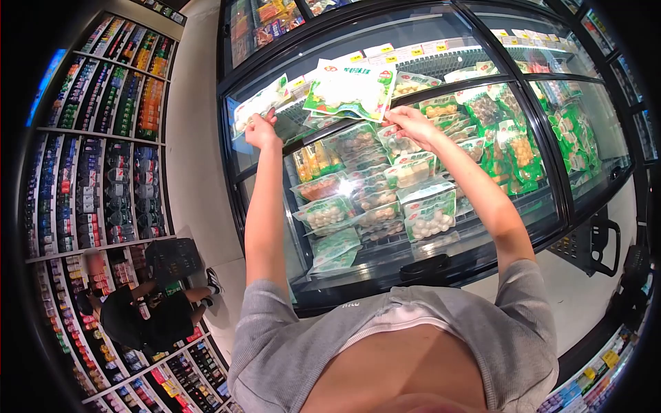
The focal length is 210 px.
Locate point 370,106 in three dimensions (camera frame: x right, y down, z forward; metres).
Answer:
(0.066, -0.232, 0.405)

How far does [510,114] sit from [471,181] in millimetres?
621

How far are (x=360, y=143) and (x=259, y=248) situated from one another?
0.579 m

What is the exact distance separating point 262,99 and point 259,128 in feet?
0.348

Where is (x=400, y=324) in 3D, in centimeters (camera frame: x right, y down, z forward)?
(7.6, 13.6, 23.0)

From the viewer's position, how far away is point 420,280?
45.5 centimetres

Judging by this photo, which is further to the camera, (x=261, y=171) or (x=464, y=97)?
(x=464, y=97)

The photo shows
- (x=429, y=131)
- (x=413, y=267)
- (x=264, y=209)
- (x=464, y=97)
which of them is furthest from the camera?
(x=464, y=97)

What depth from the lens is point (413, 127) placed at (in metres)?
0.349

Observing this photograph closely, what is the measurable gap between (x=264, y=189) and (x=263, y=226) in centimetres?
7.7

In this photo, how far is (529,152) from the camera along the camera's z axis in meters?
0.551

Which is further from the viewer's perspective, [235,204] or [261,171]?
[235,204]

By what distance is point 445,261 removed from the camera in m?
0.426

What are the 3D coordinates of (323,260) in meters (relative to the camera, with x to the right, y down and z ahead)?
(-0.060, 0.164, 0.767)

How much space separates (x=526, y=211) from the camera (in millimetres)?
607

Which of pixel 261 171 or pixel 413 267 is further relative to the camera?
pixel 413 267

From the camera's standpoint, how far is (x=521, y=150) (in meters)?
0.555

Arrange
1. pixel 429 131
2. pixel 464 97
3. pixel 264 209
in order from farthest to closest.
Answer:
1. pixel 464 97
2. pixel 264 209
3. pixel 429 131

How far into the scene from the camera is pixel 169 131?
5.370 feet

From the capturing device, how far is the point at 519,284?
17.8 cm

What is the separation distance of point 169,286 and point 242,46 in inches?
80.30

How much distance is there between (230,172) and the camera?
23.05 inches

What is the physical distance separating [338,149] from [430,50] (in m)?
0.510
